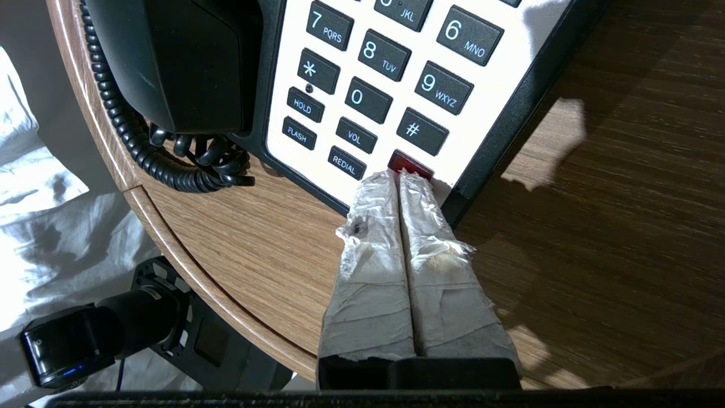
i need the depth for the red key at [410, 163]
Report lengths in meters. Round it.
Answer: 0.12 m
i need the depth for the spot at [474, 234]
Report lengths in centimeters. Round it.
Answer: 15 cm
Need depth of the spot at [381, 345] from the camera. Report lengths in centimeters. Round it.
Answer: 7 cm
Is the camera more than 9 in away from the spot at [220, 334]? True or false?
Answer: true
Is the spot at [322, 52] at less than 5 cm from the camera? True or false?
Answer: false
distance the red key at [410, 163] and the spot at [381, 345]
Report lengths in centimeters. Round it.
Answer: 6 cm
